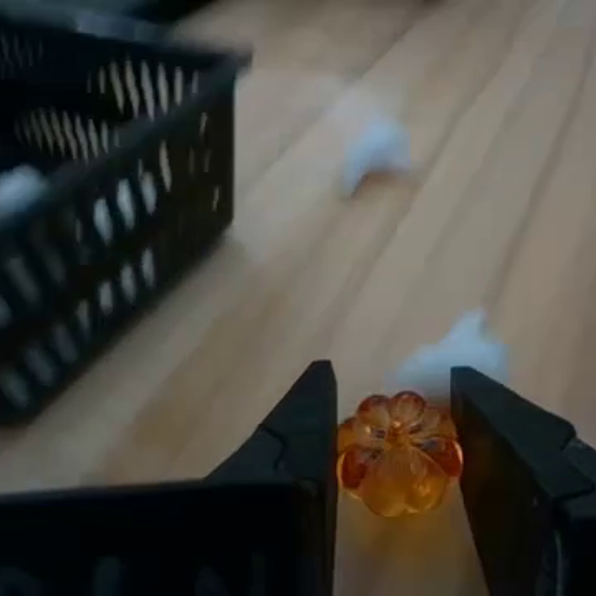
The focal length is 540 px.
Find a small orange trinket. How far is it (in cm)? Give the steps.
Pixel: (398, 446)
Endpoints: (391, 398), (405, 514)
Apparent size = √((405 − 391)² + (514 − 398)²) = 117 px
Actual size ≈ 2.0 cm
Depth = focal length × actual size / apparent size = 540 × 2.0 / 117 = 9.2 cm
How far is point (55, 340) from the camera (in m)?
0.122
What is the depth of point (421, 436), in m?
0.095
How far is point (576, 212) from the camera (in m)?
0.168
